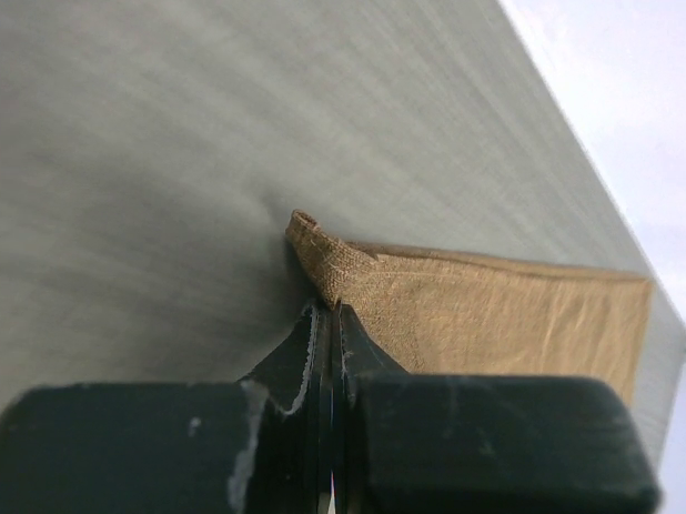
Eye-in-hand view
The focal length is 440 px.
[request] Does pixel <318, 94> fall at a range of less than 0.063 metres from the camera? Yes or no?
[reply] no
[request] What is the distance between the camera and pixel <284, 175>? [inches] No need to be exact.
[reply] 5 inches
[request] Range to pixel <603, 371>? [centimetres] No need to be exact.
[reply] 37 centimetres
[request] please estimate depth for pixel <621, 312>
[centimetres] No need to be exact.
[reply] 38 centimetres
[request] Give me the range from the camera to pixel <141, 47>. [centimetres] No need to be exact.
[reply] 11 centimetres
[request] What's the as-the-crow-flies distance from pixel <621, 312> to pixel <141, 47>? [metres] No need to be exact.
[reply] 0.42 metres
